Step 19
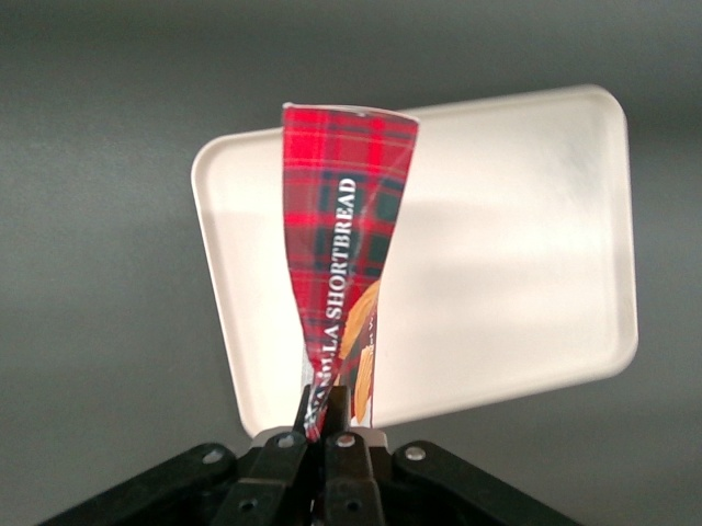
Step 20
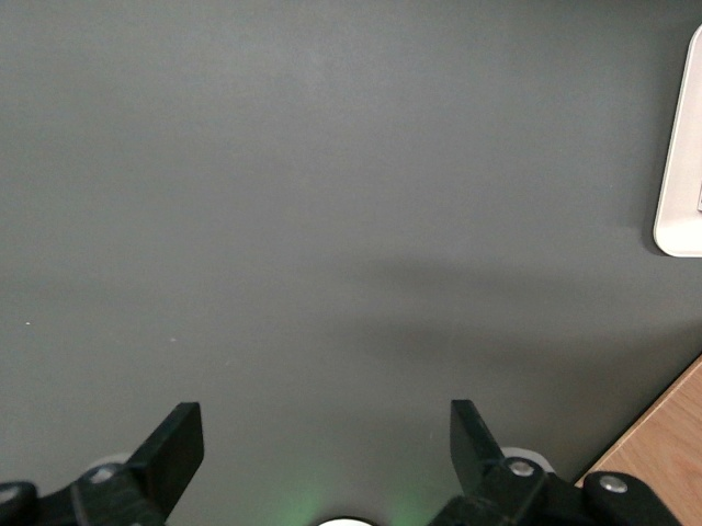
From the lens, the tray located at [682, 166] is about 19 inches away.
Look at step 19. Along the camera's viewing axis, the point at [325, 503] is 3 inches out.
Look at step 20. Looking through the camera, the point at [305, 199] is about 21 inches away.
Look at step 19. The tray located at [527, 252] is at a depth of 15 inches.
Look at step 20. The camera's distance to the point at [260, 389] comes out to 24 inches.
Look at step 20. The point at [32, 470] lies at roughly 26 inches from the camera.
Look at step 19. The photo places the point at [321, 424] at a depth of 5 inches.
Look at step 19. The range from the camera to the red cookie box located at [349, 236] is 5 inches.
